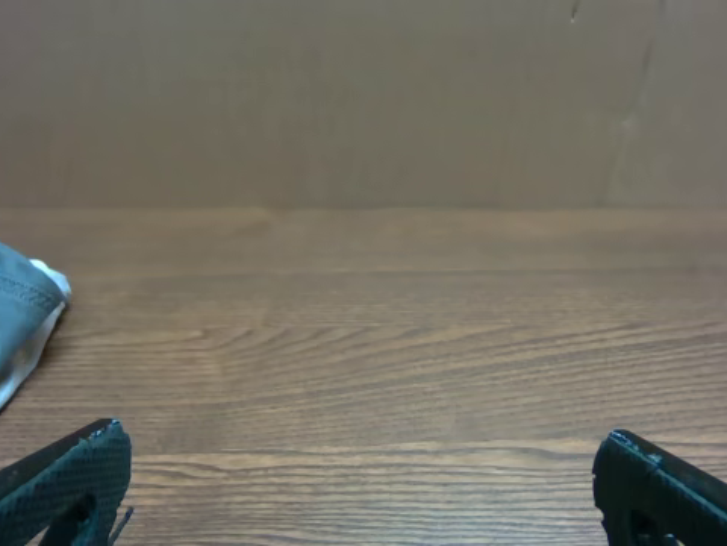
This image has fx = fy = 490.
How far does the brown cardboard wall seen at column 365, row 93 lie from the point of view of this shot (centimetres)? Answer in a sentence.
The brown cardboard wall seen at column 365, row 93 has a depth from the camera of 54.6 cm.
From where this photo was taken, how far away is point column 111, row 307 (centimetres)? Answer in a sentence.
The distance between the lens and point column 111, row 307 is 41.8 cm.
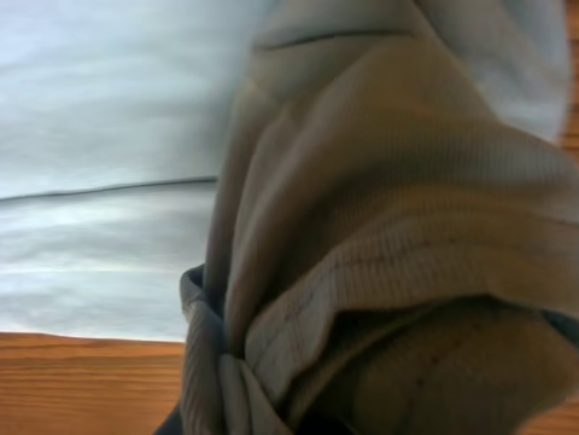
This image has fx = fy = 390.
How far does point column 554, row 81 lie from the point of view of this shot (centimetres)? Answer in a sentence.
Point column 554, row 81 has a depth from the camera of 12.0 cm.
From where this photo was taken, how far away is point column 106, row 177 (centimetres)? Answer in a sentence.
The distance between the lens and point column 106, row 177 is 15.1 cm.
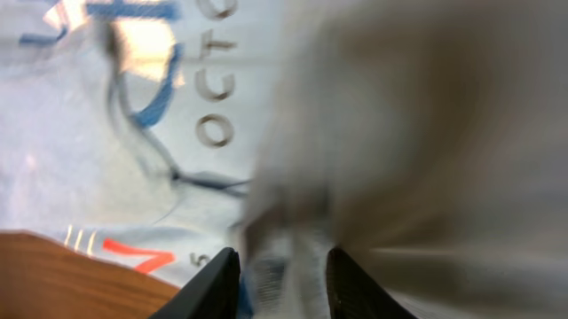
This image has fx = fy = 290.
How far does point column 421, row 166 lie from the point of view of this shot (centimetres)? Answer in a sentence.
Point column 421, row 166 has a depth from the camera of 10.2 cm.
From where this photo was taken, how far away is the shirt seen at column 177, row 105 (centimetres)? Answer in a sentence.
The distance between the lens and the shirt seen at column 177, row 105 is 12.3 cm.
